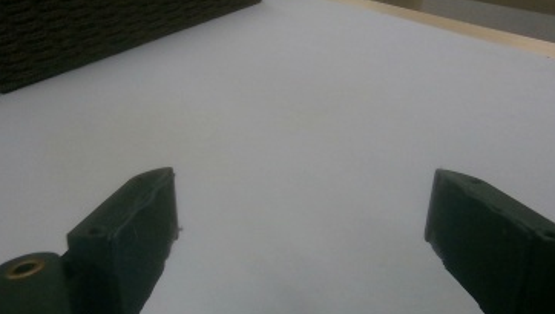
distance from camera to pixel (124, 143) ... 27.4cm
distance from camera to pixel (292, 9) ... 49.2cm
distance from camera to pixel (512, 279) ... 7.0cm
